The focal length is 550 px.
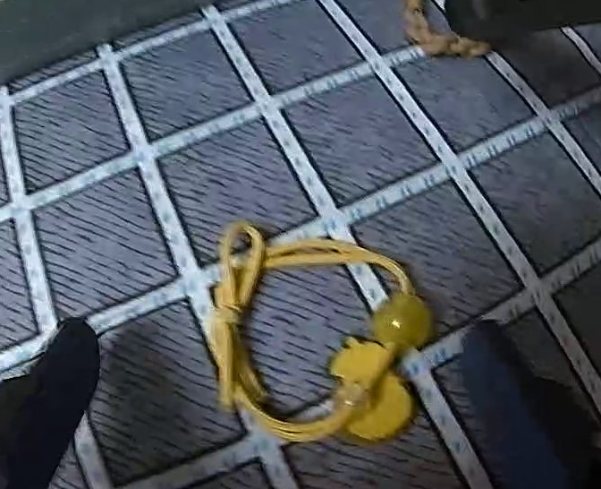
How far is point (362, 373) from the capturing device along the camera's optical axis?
0.400ft

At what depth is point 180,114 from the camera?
160mm

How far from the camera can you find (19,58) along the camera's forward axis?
15.9 centimetres

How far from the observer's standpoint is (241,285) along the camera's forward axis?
134 mm

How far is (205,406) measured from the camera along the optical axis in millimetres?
124

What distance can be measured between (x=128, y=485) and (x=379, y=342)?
0.067 m

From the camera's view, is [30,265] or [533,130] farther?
[533,130]

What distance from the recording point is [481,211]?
147mm

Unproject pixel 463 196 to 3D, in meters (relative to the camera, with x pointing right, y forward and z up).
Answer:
(0.046, 0.149, 0.013)

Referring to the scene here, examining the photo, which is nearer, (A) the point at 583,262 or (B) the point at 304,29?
(A) the point at 583,262

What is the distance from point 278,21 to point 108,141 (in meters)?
0.072

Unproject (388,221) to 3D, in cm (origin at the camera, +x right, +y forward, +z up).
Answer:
(2.3, 14.6, 0.6)

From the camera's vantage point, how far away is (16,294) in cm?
13.4

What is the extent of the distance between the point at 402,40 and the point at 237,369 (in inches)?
4.72

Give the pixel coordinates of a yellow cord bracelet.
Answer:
[309,334]

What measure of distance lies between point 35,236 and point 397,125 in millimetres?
110

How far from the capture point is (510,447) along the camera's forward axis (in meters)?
0.089

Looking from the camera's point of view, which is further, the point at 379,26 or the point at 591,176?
the point at 379,26
